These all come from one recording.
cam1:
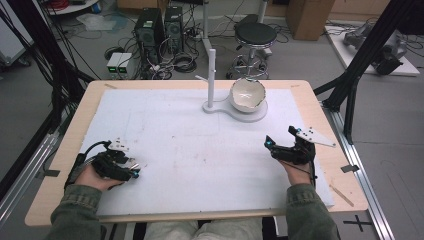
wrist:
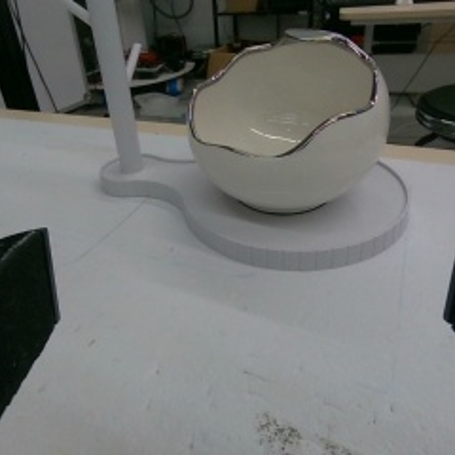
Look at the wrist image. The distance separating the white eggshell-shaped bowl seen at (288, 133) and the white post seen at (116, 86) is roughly 139 millimetres.
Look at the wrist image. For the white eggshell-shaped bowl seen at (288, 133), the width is 123 millimetres.
